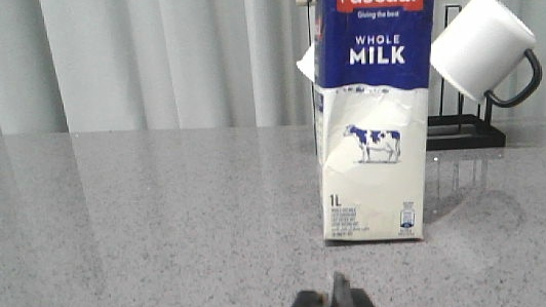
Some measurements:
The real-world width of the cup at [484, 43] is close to 4.5 inches.
